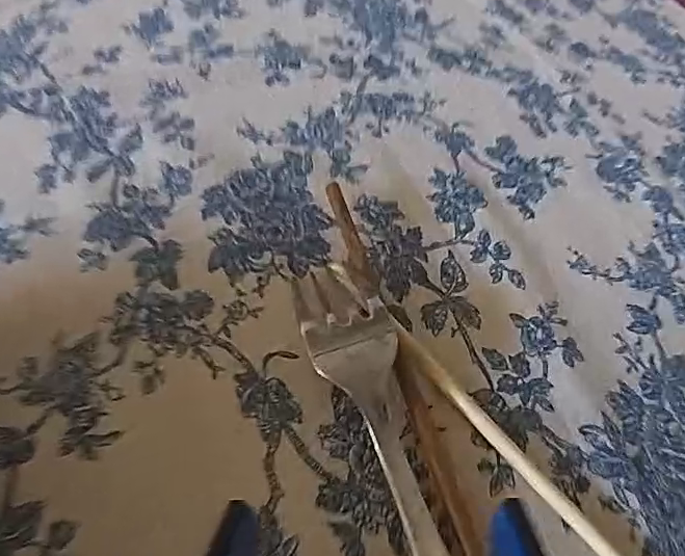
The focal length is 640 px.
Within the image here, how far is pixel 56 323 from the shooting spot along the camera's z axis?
202mm

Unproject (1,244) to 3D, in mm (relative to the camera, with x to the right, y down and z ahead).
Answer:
(-132, -16, 223)

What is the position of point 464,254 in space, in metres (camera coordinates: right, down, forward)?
(0.046, -0.010, 0.242)

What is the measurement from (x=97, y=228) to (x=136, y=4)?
0.666 ft

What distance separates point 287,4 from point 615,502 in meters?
0.33

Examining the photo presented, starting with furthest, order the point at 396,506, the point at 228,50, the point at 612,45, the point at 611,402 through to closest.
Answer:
the point at 612,45 → the point at 228,50 → the point at 611,402 → the point at 396,506

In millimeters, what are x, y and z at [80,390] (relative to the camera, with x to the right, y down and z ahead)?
(-83, 33, 187)

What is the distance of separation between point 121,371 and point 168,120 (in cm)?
13.5

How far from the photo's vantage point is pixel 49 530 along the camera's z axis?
0.16 meters

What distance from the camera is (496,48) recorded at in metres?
0.36

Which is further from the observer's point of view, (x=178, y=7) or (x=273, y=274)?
(x=178, y=7)

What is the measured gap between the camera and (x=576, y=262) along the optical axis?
24.8 cm

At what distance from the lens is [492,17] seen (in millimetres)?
395

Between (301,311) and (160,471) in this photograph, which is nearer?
(160,471)

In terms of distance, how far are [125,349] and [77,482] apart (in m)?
0.05

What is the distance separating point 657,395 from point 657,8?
16.75 inches

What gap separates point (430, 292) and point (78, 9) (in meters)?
0.29

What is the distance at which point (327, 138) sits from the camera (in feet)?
0.92

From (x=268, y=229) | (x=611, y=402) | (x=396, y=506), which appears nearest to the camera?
(x=396, y=506)

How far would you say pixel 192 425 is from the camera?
0.18 metres

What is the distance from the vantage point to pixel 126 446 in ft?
0.58

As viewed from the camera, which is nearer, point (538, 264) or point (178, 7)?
point (538, 264)

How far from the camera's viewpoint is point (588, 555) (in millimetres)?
167
